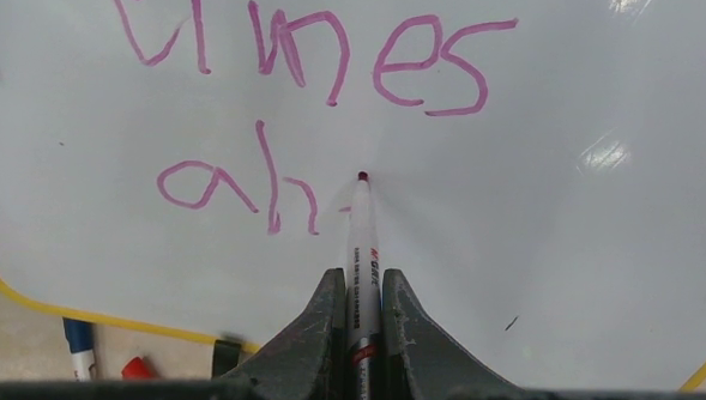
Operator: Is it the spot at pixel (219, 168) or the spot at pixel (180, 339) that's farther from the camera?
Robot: The spot at pixel (180, 339)
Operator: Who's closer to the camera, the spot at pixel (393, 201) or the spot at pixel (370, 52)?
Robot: The spot at pixel (370, 52)
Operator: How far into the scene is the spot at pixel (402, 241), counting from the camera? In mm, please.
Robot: 212 millimetres
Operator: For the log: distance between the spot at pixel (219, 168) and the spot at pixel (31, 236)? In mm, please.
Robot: 98 millimetres
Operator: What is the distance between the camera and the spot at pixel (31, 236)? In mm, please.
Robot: 232 millimetres
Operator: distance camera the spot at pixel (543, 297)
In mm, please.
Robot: 221 millimetres
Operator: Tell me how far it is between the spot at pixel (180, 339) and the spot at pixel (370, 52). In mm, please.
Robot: 199 millimetres
